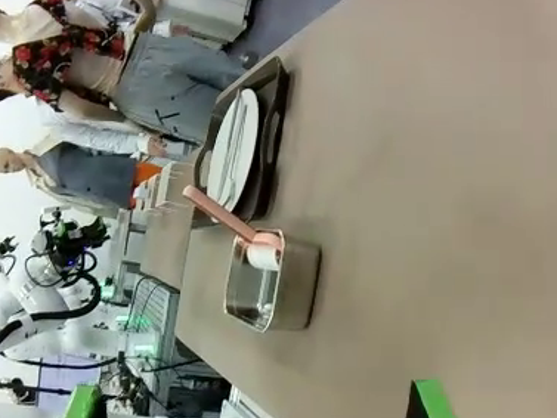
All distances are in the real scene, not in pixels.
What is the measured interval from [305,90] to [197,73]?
1.01 metres

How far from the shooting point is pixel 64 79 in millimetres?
1505

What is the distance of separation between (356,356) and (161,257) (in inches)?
78.51

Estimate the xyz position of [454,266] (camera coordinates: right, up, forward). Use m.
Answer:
(0.146, -0.046, 0.428)

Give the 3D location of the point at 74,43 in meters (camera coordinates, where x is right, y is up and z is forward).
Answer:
(-0.604, 0.506, 1.479)

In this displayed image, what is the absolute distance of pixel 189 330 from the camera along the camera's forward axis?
3.642 ft

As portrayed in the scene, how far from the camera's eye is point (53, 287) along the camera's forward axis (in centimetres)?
121.9

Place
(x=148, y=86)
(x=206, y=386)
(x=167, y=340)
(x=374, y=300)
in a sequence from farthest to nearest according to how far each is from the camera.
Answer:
(x=206, y=386) → (x=167, y=340) → (x=148, y=86) → (x=374, y=300)

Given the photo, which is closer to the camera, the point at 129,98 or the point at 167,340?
the point at 129,98

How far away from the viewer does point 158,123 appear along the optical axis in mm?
1732

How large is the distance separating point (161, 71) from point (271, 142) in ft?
3.01

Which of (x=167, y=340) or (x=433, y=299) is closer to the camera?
(x=433, y=299)

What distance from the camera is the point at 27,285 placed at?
1.19m

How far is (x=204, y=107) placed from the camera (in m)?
1.75

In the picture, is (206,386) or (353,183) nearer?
(353,183)

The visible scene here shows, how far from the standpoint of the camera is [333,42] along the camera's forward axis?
29.24 inches

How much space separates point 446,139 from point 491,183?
0.08m

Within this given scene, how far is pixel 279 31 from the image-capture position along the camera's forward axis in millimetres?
3482

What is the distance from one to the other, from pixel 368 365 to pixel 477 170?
217 mm

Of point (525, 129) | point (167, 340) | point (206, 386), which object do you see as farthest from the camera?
point (206, 386)

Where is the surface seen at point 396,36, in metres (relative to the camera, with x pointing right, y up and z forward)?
(0.136, 0.200, 0.587)

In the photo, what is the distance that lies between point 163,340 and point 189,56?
3.796 ft

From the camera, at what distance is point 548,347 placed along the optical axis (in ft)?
1.05
